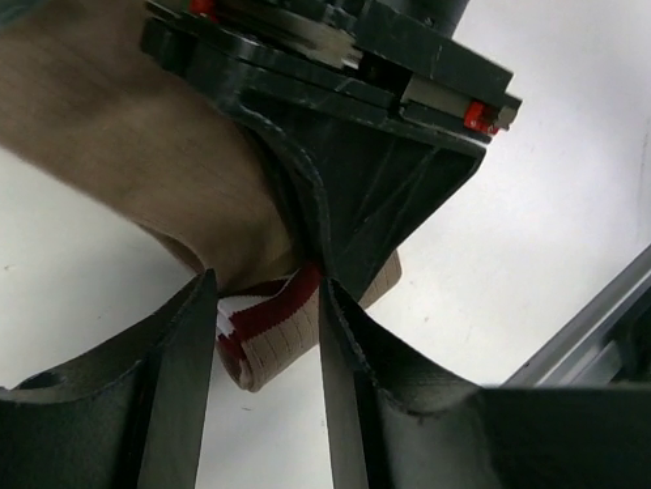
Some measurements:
In this image, the depth of point 15,264 is roughly sixteen centimetres.
Of point 139,454 and point 534,127, nearest the camera position is point 139,454.
Looking at point 192,3 and point 535,52, the camera sits closer to point 192,3.
